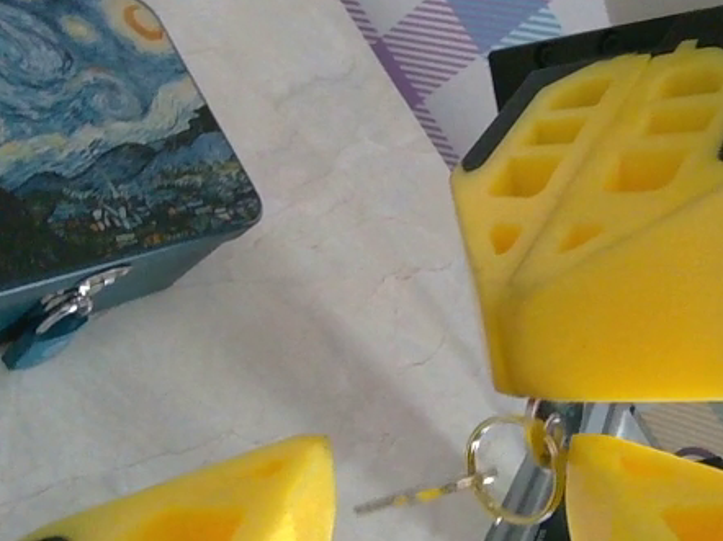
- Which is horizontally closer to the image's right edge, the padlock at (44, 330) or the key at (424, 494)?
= the key
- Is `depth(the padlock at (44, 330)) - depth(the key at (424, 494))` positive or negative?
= negative
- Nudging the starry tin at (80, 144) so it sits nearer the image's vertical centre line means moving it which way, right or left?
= right
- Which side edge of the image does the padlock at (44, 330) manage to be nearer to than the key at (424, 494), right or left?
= left
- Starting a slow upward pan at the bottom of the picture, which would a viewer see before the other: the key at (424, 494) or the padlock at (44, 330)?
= the key
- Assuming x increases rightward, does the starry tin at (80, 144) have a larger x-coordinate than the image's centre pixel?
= no
